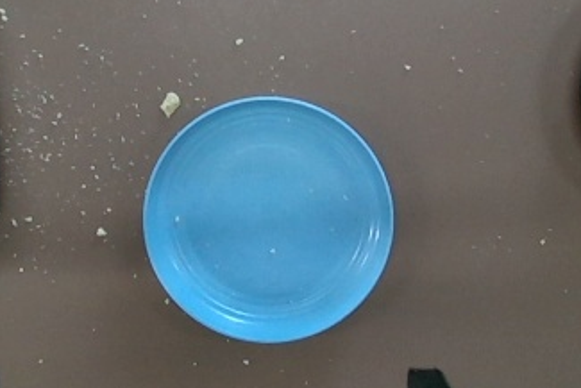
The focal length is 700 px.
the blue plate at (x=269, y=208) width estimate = 7.8 in
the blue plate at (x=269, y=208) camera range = 22.2 in
